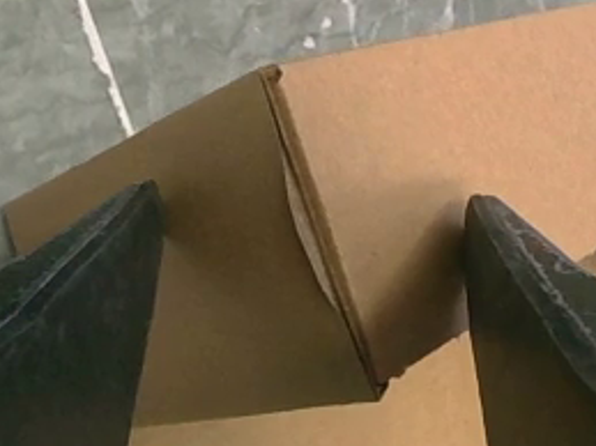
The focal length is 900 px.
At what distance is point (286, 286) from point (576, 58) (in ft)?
0.29

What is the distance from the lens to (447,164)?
0.15 meters

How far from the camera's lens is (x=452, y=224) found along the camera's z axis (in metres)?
0.15

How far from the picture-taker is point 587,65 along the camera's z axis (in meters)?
0.19

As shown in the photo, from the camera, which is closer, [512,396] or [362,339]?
[512,396]

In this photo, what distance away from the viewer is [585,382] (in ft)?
0.25

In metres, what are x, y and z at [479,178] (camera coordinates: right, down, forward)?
(0.032, -0.008, 0.159)

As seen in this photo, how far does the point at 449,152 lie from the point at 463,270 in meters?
0.02

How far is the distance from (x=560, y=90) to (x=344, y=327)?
0.254 ft

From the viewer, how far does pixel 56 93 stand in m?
0.21

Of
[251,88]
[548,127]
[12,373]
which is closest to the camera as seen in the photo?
[12,373]

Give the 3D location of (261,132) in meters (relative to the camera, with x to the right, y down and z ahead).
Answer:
(-0.005, -0.014, 0.136)

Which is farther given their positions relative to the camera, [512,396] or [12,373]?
[512,396]

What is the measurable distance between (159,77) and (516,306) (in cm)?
14.8

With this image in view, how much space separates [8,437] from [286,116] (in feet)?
0.20

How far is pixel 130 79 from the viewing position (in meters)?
0.23

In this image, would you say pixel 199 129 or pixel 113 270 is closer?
pixel 113 270

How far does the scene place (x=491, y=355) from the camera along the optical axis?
12.5cm

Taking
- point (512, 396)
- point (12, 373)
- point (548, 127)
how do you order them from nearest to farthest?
1. point (12, 373)
2. point (512, 396)
3. point (548, 127)

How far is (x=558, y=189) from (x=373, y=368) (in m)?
0.06

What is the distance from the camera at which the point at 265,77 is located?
0.13 meters

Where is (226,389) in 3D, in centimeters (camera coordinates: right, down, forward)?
(-1.2, 2.8, 16.2)

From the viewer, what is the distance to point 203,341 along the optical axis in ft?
0.53
